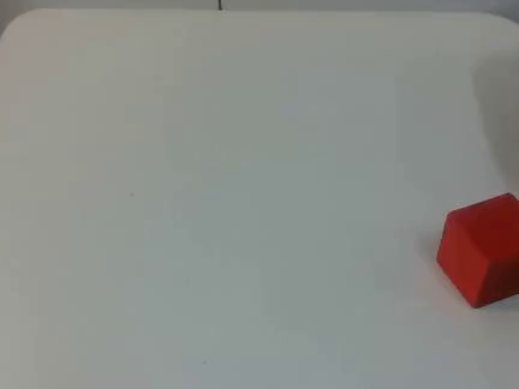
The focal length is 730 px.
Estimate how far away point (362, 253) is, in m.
0.533
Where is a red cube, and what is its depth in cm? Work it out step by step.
Pixel: (493, 249)
Edge pixels: (478, 202), (511, 295)
Size in the image = sqrt((511 - 478)**2 + (295 - 202)**2) = 99 px
Real size ~ 6.6 cm
Distance = focal length * real size / size in the image = 730 * 6.6 / 99 = 48.7 cm
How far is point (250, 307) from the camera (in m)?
0.503
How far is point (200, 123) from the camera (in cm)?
63.6
